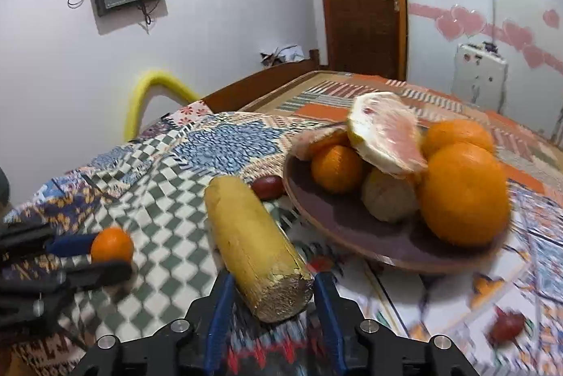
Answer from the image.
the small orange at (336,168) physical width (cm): 3.7
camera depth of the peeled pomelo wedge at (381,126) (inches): 5.4
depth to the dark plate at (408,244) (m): 0.135
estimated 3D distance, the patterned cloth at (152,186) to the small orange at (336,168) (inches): 6.6
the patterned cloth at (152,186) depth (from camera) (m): 0.220
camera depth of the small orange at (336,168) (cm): 16.0
